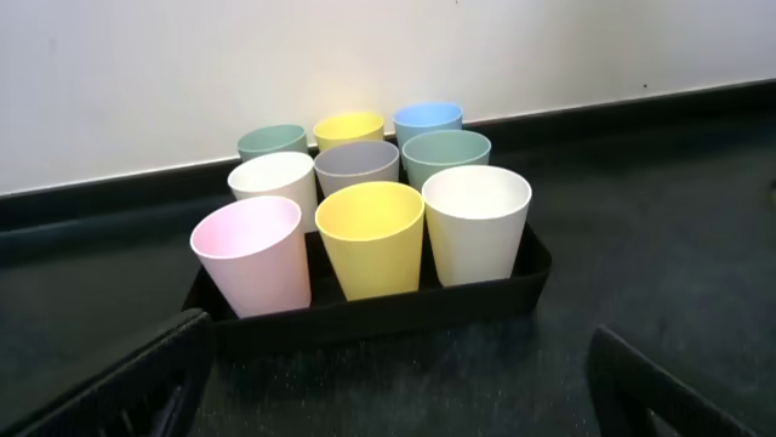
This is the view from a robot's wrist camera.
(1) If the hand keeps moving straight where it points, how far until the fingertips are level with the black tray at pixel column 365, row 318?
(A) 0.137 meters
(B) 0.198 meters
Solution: (A) 0.137 meters
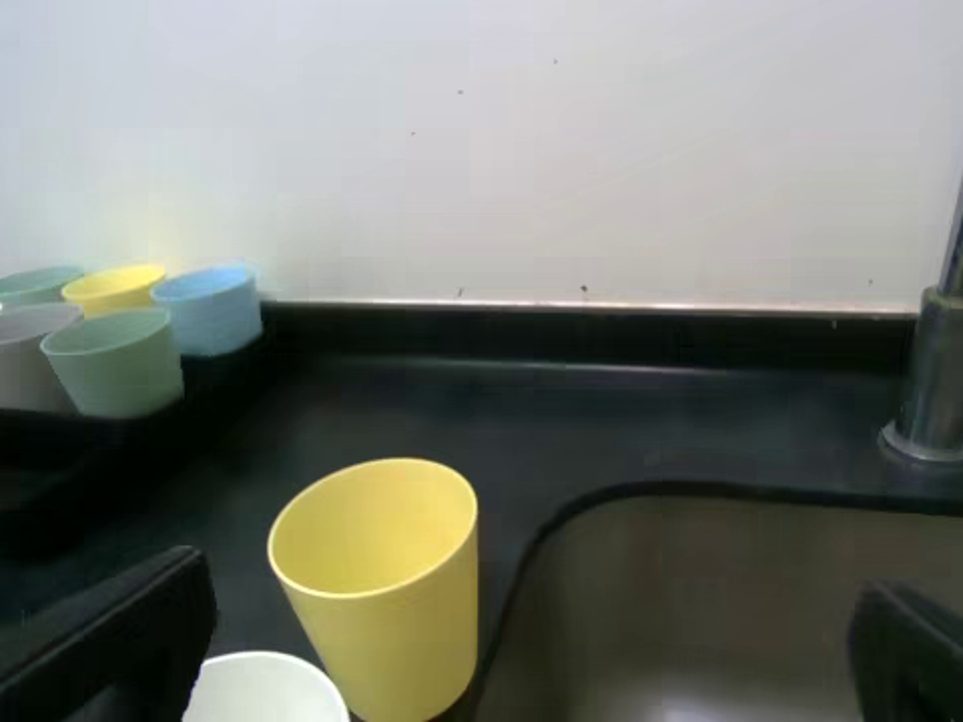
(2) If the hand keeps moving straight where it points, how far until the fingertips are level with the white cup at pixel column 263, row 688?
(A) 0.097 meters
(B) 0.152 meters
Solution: (A) 0.097 meters
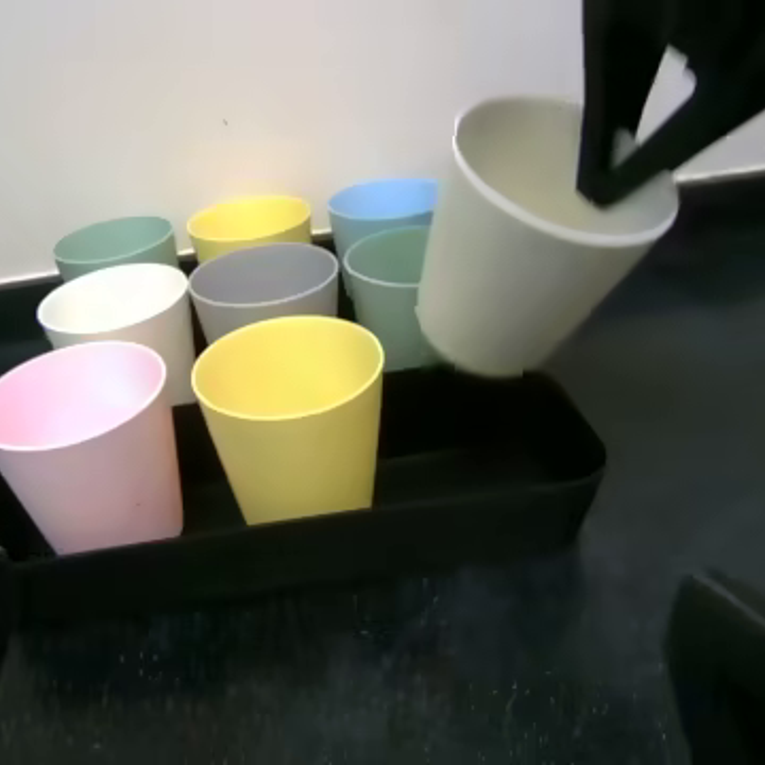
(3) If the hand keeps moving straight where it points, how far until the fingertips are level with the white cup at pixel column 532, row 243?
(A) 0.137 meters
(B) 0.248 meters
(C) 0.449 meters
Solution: (A) 0.137 meters
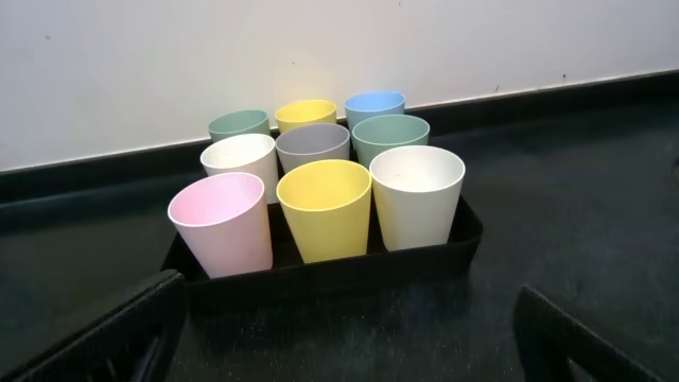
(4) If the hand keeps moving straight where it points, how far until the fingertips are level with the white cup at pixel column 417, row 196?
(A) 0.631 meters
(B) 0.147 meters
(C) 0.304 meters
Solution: (B) 0.147 meters
